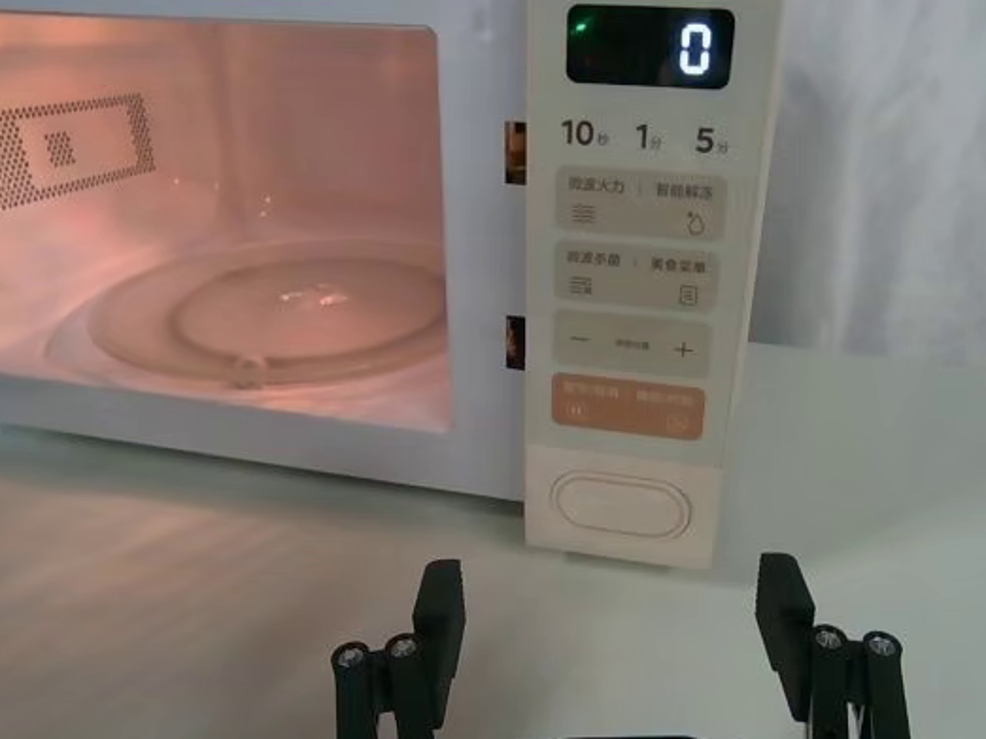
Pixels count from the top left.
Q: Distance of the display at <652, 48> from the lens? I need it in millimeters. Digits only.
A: 235
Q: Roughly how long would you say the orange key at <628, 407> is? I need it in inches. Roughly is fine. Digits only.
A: 2
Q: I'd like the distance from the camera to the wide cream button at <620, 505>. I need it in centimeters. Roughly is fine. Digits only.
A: 30
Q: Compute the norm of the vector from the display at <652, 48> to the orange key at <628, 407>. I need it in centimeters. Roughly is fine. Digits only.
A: 13
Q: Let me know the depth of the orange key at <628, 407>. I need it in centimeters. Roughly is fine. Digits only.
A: 29
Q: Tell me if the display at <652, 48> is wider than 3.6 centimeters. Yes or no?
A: no
